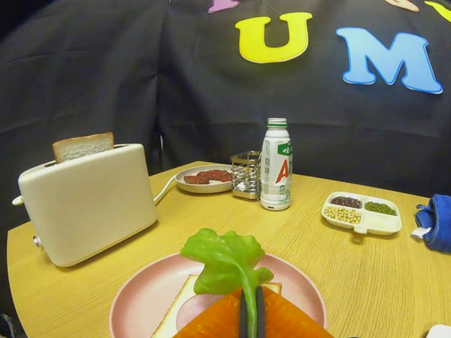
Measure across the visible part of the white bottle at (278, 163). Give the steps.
Real size ≈ 5.8 cm
Endpoints: (259, 163), (293, 164)
Size in pixels = sqrt((293 - 259)^2 + (164 - 163)^2) = 34 px
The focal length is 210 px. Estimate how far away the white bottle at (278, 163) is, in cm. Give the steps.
Distance from the camera = focal length * real size / size in pixels = 210 * 5.8 / 34 = 35.8 cm
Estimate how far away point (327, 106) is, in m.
0.541
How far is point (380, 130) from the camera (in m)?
0.499
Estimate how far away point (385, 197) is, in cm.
44.7
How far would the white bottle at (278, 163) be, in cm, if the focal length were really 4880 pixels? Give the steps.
Distance from the camera = focal length * real size / size in pixels = 4880 * 5.8 / 34 = 832.5 cm
